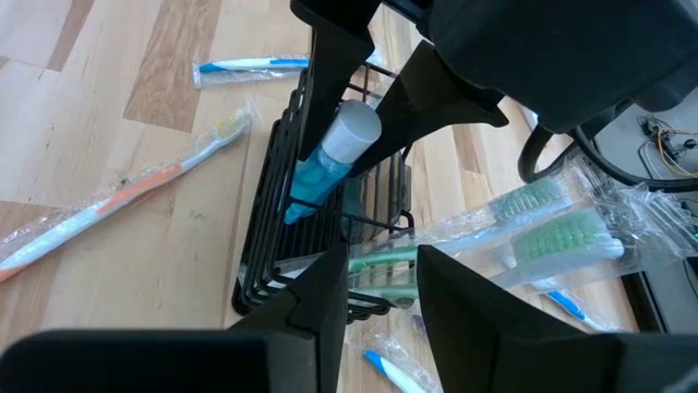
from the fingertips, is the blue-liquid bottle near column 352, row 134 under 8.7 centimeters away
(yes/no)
yes
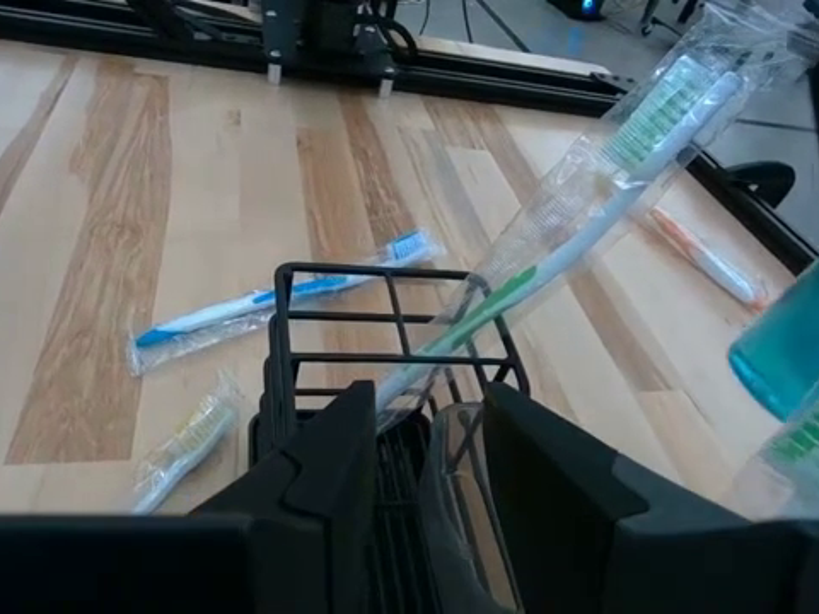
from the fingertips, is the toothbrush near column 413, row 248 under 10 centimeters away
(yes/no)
no
